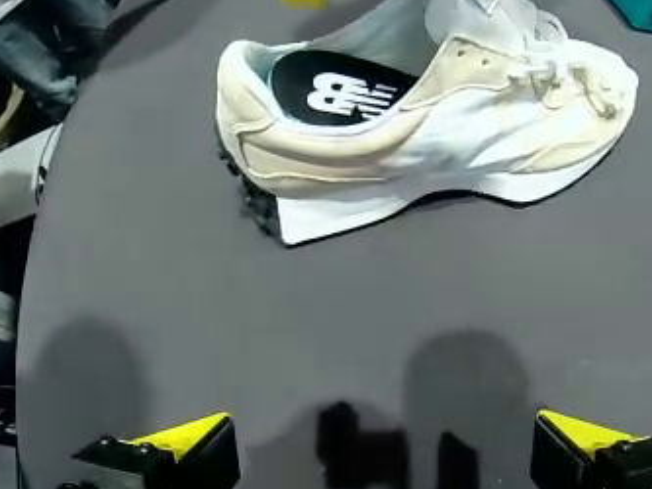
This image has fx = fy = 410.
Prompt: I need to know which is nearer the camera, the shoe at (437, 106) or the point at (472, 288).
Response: It's the shoe at (437, 106).

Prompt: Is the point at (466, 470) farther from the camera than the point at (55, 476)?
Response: nope

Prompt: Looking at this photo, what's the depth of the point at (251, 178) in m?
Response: I'd say 0.232m.

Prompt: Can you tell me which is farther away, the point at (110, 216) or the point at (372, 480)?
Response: The point at (110, 216), I'd say.

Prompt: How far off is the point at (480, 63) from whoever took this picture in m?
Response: Somewhere near 0.173m.

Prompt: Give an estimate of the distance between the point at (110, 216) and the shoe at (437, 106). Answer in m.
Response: Roughly 0.258m.

